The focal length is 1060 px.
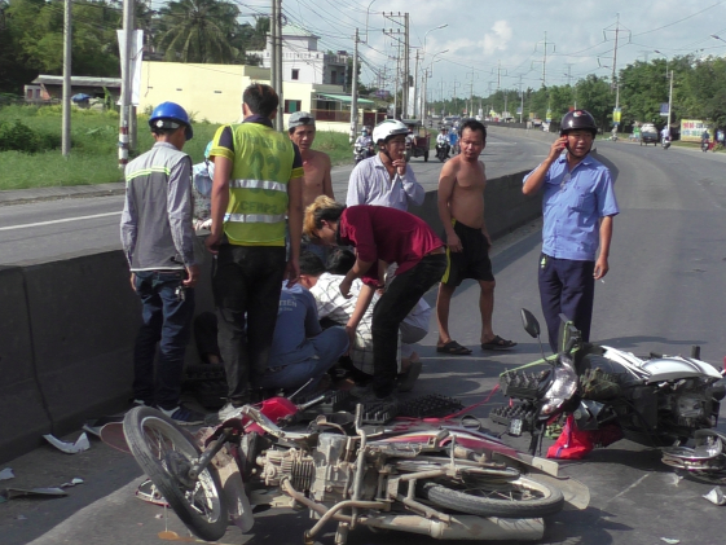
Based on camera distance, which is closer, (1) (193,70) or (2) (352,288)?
(2) (352,288)

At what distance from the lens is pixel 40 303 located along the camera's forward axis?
5.81m

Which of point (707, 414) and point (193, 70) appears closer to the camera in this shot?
point (707, 414)

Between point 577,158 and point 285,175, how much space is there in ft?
6.31

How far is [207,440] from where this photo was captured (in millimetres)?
4575

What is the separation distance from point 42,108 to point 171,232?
59174 millimetres

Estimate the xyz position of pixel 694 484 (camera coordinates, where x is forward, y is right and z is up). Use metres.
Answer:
(5.27, 1.68, -1.08)

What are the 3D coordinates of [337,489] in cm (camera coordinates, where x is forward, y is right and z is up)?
(438, -11, -90)

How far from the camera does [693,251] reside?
15812 millimetres

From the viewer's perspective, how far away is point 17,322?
5.61 meters

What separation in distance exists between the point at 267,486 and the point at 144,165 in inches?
90.9

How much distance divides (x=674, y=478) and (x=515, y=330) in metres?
4.04

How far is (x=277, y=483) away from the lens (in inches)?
177

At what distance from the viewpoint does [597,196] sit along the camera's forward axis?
686 cm

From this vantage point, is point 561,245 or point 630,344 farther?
point 630,344

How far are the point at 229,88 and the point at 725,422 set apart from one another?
7304 cm

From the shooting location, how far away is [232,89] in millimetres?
77146

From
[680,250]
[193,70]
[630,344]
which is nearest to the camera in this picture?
[630,344]

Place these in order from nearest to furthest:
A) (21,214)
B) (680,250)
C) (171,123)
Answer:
(171,123) → (680,250) → (21,214)

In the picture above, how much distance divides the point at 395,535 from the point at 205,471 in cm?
86

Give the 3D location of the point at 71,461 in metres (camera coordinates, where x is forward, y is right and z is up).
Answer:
(5.56, -1.50, -0.98)

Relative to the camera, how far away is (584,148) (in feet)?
22.1

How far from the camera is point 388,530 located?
4.47m
